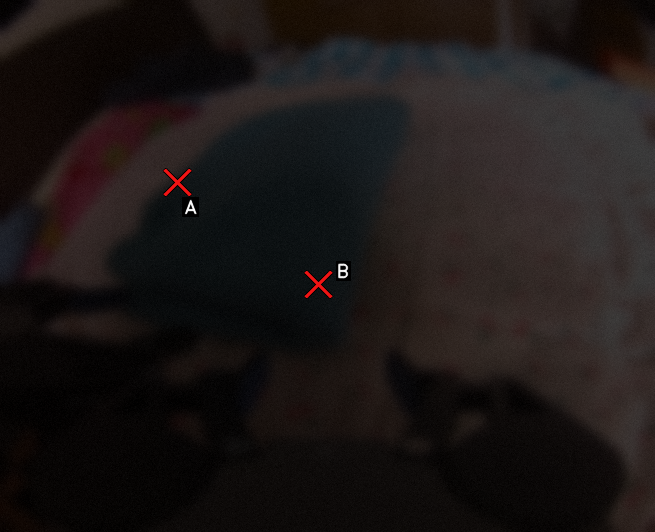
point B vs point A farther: point A
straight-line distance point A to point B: 18.7 cm
